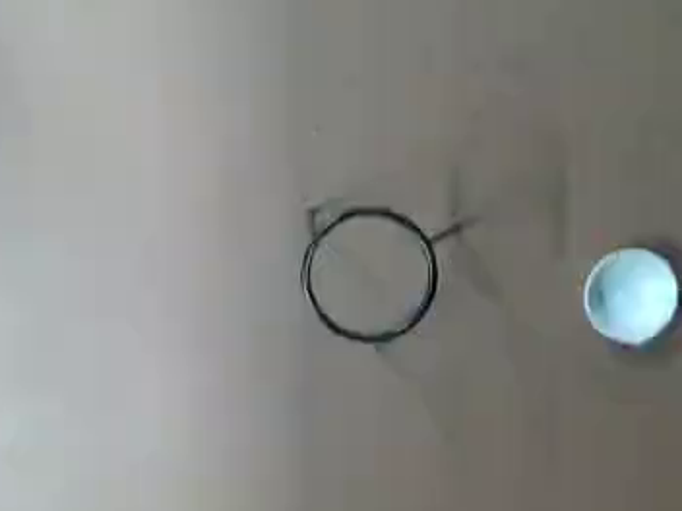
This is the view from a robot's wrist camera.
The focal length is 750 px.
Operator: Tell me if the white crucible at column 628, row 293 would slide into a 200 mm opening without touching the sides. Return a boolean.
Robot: true
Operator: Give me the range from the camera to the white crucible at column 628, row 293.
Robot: Along the camera's viewing axis, the white crucible at column 628, row 293 is 21.6 in out.
